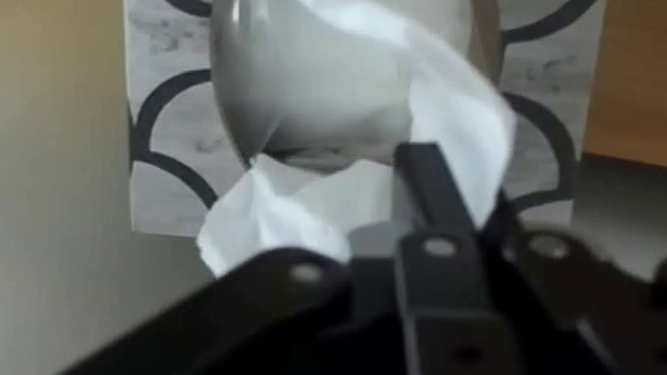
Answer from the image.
Operator: Is the point at x=104, y=128 less than 22 cm out from the lens?
a. Yes
b. No
Robot: b. No
Operator: How distant is the point at x=104, y=128 from the point at x=445, y=89?
a. 26 cm
b. 52 cm
c. 74 cm
d. 37 cm
Robot: a. 26 cm
Operator: The point at x=445, y=89 or the point at x=640, y=215, farther from camera?
a. the point at x=445, y=89
b. the point at x=640, y=215
Robot: b. the point at x=640, y=215
Operator: distance camera the point at x=425, y=142
a. 17 cm
b. 9 cm
Robot: a. 17 cm
Operator: Range to the point at x=67, y=330?
a. 133 cm
b. 13 cm
c. 28 cm
d. 61 cm
Robot: c. 28 cm
